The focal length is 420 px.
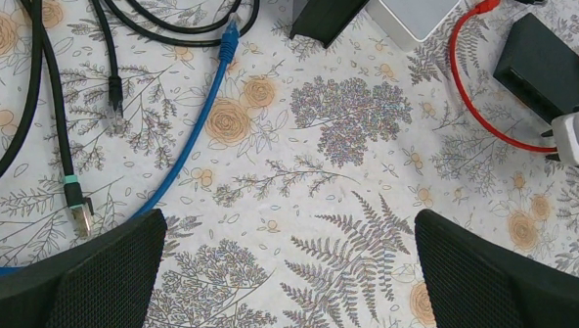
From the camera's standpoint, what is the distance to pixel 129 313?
11.7cm

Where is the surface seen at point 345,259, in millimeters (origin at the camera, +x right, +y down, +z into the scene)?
(48, 81, 354)

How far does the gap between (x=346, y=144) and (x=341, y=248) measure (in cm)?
9.4

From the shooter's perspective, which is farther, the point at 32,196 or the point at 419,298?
the point at 419,298

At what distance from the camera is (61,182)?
0.958 feet

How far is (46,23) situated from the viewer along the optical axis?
1.041ft

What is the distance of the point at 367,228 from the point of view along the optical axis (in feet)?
1.213

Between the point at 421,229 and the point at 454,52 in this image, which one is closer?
the point at 421,229

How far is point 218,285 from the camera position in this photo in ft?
1.025

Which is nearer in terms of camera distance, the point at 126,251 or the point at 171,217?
the point at 126,251

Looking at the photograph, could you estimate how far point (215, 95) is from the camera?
0.342m

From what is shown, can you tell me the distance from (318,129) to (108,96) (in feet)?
0.573

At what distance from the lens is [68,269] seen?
0.090m

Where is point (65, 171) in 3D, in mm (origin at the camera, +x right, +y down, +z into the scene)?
(-151, 5, 284)

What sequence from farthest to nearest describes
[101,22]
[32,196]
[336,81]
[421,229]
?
[336,81], [101,22], [32,196], [421,229]

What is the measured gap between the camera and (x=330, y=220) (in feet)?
1.176

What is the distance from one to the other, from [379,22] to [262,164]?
0.675 feet

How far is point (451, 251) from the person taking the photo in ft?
0.375

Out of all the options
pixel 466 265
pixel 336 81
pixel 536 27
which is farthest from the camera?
pixel 536 27

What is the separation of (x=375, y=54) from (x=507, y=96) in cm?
17.9

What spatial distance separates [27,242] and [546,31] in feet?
1.884

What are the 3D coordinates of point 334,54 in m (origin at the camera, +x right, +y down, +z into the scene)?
(0.043, -0.106, 0.408)

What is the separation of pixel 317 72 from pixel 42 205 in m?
0.249
